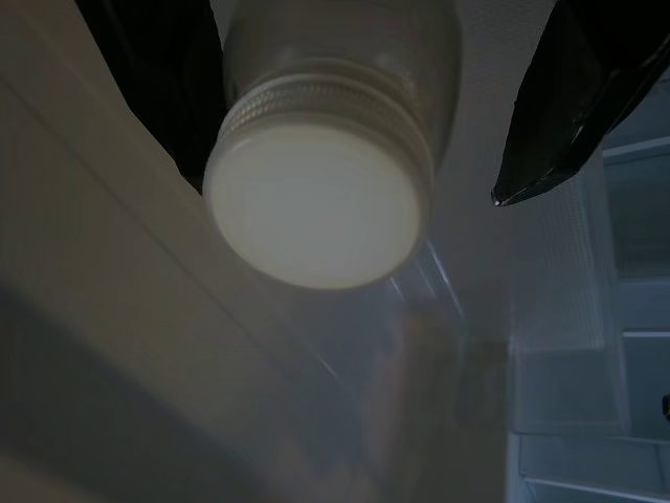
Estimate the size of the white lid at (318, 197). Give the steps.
True span ≈ 3.8 cm
Edge pixels: (219, 136), (411, 255)
Span in the image = √((411 - 219)² + (255 - 136)²) = 226 px
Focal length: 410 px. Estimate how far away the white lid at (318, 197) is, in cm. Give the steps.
Depth = focal length · true span / span in the image = 410 · 3.8 / 226 = 6.9 cm
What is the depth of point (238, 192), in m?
0.068
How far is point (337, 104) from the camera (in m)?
0.063
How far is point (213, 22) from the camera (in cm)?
7.5
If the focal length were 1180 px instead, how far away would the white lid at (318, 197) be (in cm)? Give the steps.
Depth = focal length · true span / span in the image = 1180 · 3.8 / 226 = 19.8 cm
